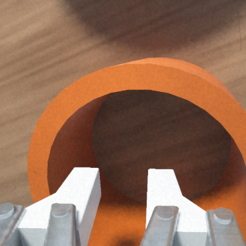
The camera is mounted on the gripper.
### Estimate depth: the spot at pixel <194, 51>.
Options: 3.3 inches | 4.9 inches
4.9 inches

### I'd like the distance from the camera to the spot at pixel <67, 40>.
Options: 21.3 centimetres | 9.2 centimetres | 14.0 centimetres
14.0 centimetres

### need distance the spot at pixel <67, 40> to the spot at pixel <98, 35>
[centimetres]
1.7 centimetres

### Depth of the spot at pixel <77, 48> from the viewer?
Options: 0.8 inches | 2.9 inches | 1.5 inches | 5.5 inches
5.5 inches

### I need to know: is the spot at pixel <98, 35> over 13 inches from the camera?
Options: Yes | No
No

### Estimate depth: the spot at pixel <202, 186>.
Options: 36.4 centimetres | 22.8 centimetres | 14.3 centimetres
14.3 centimetres

